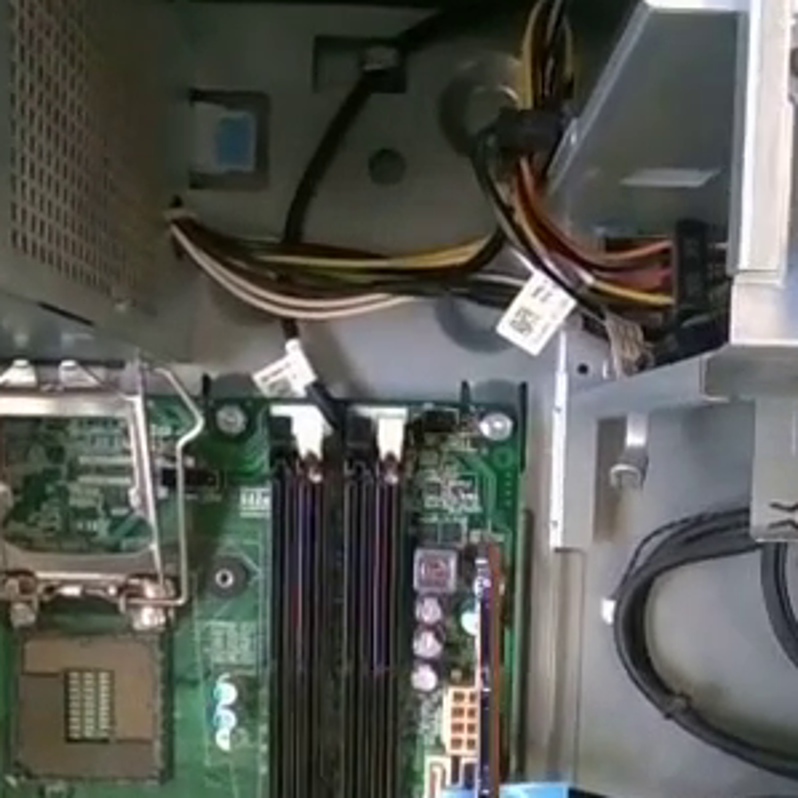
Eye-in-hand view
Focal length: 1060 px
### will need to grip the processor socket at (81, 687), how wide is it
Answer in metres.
0.039

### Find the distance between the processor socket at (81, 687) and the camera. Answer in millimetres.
291

